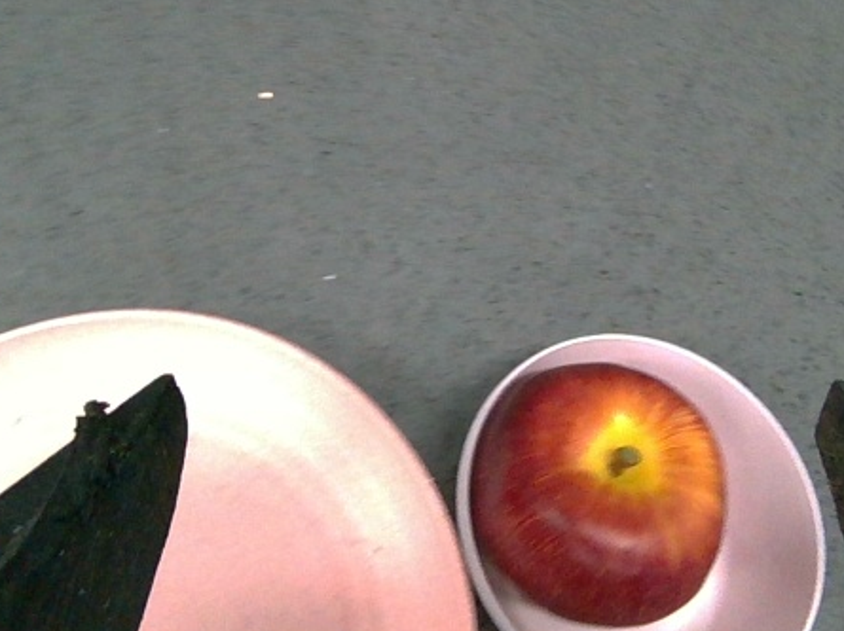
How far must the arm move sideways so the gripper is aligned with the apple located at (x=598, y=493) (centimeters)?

Right: 4.0 cm.

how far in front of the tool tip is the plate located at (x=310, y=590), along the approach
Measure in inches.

~3.4 in.

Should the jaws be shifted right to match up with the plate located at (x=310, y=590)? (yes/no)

No.

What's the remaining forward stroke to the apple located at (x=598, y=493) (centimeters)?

~7.8 cm.

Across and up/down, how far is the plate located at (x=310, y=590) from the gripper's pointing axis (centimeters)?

Left: 4.9 cm, down: 15.4 cm.

